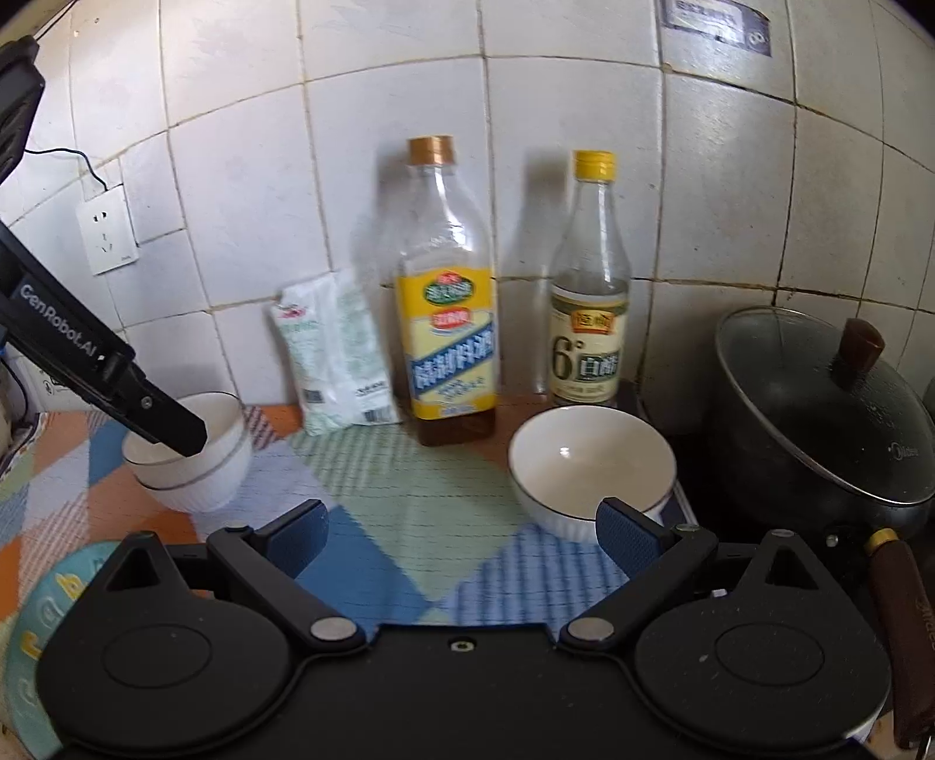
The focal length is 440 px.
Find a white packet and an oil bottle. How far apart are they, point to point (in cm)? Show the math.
White packet: pixel (322, 317), depth ~ 37.8 cm
Oil bottle: pixel (446, 294), depth ~ 32.0 cm
Gap across the image ~ 11.5 cm
Depth gap = 37.8 - 32.0 = 5.8 cm
Distance = sqrt(gap across the image**2 + depth gap**2) = sqrt(11.5**2 + 5.8**2) = 12.9 cm
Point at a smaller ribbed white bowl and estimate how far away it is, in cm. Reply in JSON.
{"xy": [572, 458], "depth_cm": 33.0}
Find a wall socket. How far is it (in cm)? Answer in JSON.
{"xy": [108, 241], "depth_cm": 34.5}
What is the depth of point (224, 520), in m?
0.332
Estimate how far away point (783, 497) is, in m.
0.238
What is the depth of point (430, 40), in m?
0.259
